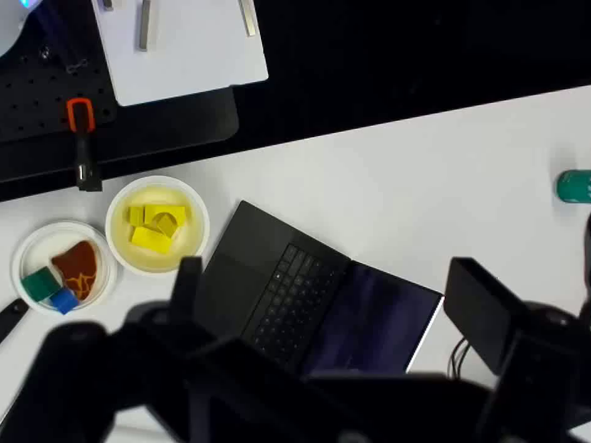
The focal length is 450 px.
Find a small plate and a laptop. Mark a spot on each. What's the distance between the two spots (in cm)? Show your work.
Small plate: pixel (53, 239), depth ≈ 70.2 cm
Laptop: pixel (329, 314), depth ≈ 81.0 cm
Difference across the image ≈ 47.2 cm
Depth difference = 81.0 - 70.2 = 10.8 cm
Straight-line distance = √(difference across the image² + depth difference²) = √(47.2² + 10.8²) = 48.4 cm
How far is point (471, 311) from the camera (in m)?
0.144
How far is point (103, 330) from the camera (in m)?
0.109
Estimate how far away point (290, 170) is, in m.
0.785
